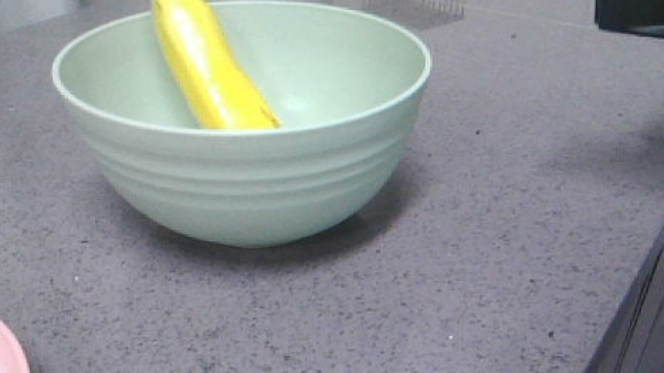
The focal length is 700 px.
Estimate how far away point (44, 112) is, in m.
0.510
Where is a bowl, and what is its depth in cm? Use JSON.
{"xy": [339, 71], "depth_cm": 44.7}
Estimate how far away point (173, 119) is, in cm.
44.2
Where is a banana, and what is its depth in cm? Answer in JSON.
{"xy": [223, 97], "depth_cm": 39.5}
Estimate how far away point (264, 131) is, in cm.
29.2
